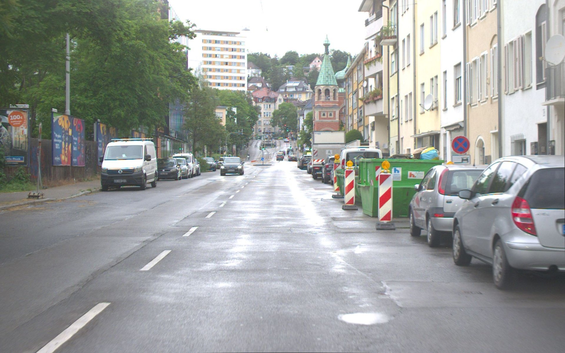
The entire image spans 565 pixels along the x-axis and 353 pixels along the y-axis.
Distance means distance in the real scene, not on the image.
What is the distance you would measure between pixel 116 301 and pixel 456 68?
36.4 metres

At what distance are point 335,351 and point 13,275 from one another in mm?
6254

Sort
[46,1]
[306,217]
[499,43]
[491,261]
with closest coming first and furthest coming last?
1. [491,261]
2. [306,217]
3. [46,1]
4. [499,43]

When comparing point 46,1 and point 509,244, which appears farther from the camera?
point 46,1

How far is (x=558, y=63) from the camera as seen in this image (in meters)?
27.9

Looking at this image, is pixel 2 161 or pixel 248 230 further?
pixel 2 161

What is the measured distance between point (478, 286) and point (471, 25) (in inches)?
1218

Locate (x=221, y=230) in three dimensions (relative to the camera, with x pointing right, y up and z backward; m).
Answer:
(-1.16, -1.13, -19.86)

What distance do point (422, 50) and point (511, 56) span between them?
20.9 m

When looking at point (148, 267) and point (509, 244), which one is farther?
point (148, 267)

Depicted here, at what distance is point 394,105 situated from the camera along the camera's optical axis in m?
71.0

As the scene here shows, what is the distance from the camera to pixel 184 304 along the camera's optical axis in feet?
34.5

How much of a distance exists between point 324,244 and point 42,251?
4.76 m

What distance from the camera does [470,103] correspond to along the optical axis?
42129 millimetres

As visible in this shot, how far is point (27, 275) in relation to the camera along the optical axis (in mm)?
12899

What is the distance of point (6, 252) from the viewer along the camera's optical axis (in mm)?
15927

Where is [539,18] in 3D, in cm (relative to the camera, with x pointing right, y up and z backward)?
(785, 466, -3055)

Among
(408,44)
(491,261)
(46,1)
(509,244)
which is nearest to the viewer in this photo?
(509,244)

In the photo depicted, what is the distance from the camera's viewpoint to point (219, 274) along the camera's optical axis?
43.1 feet

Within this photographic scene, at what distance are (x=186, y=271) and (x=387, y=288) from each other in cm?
282

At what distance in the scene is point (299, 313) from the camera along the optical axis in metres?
10.0

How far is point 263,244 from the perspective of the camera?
17.2 metres

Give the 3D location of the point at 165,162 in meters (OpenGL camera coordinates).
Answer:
(-5.79, 0.52, -50.73)
